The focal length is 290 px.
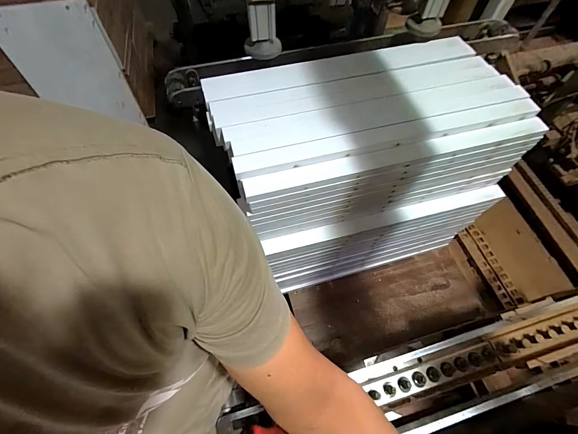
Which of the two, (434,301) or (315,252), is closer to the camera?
(315,252)

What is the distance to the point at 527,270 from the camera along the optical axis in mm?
1619

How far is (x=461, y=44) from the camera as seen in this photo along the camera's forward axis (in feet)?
2.782

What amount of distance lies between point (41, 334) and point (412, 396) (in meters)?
0.644

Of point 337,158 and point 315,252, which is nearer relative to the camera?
point 337,158

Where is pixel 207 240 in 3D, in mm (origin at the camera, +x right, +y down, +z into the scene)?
(-50, 14, 177)

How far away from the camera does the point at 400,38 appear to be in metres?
0.880

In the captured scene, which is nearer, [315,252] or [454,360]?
[454,360]

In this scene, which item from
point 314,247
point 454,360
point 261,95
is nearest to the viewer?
point 454,360

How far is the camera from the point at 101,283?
15.0 centimetres

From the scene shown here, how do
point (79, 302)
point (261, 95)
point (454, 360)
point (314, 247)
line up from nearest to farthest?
point (79, 302) < point (454, 360) < point (261, 95) < point (314, 247)

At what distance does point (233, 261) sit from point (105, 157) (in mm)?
93

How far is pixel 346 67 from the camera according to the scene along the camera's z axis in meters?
0.784

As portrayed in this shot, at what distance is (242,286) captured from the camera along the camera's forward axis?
204mm

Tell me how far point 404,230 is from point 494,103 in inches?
16.16

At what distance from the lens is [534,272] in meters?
1.603

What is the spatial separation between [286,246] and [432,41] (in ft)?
2.404

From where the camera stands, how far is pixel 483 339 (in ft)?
2.033

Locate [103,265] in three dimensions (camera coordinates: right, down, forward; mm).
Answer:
(-95, 25, 149)

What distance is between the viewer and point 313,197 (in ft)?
2.314

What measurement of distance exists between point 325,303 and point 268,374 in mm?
948

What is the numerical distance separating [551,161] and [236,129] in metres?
1.626

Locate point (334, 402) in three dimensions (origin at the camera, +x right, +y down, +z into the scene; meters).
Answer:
(0.048, 0.196, 0.308)
